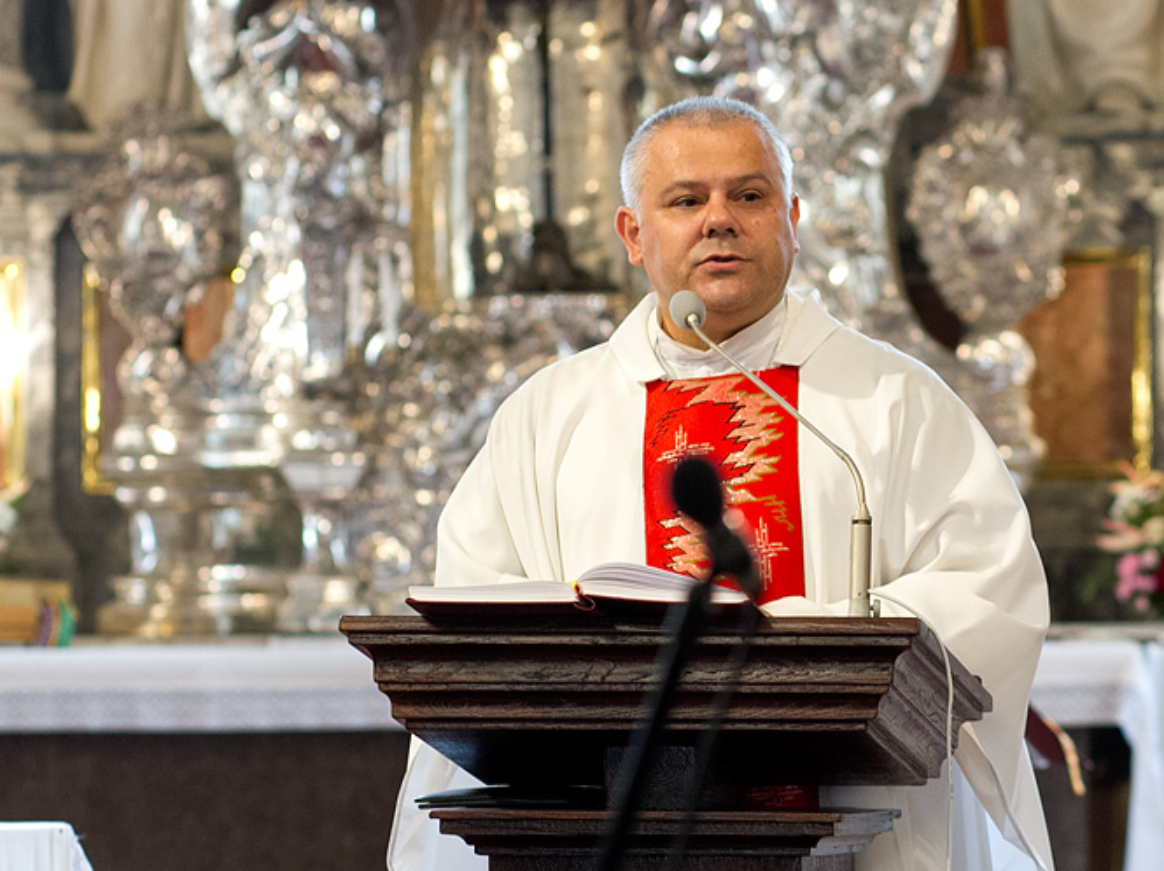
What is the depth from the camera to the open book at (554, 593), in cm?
494.7
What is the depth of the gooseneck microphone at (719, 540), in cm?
412.4
